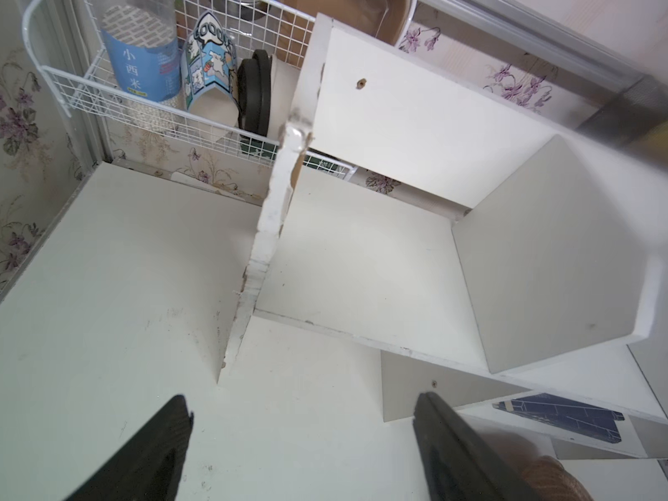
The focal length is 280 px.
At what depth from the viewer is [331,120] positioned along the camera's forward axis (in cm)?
22.2

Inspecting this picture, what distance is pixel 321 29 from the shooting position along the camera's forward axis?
0.541 feet

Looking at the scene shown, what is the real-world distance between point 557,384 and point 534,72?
0.407 meters

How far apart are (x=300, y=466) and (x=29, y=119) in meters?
0.570

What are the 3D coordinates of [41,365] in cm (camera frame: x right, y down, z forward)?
(-34.4, 12.7, 29.8)

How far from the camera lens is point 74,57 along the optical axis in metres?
0.358

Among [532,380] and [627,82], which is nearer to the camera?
[532,380]

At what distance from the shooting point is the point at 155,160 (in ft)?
1.692

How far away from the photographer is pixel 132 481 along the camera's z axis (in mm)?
60

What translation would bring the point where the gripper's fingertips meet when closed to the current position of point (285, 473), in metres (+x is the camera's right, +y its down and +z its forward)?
(-0.051, 0.207, 0.249)

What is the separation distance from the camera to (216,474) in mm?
316

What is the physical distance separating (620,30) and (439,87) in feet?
1.274

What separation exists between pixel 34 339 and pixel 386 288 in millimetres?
418

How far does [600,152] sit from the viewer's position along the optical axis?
0.746 ft

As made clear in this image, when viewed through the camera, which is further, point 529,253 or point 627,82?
point 627,82

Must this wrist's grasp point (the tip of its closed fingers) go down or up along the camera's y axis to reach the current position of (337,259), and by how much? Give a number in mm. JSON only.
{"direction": "up", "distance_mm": 43}

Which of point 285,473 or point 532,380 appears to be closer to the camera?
point 532,380

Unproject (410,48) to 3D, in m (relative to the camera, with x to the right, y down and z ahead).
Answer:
(0.106, -0.266, 0.404)

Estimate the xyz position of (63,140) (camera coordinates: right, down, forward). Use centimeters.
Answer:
(-44.3, -16.9, 41.5)

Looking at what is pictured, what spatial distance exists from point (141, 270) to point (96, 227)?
0.100 metres

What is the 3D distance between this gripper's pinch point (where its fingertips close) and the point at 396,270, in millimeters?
163

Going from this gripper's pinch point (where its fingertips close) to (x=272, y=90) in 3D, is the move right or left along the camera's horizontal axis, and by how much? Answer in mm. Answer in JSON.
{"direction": "left", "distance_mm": 49}

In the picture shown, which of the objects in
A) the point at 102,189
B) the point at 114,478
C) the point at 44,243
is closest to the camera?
the point at 114,478

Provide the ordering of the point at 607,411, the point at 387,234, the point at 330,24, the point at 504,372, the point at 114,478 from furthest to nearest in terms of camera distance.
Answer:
1. the point at 607,411
2. the point at 387,234
3. the point at 504,372
4. the point at 330,24
5. the point at 114,478

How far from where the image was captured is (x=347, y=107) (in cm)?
21.5

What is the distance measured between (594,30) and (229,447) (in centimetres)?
68.0

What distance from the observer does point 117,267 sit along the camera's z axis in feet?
1.265
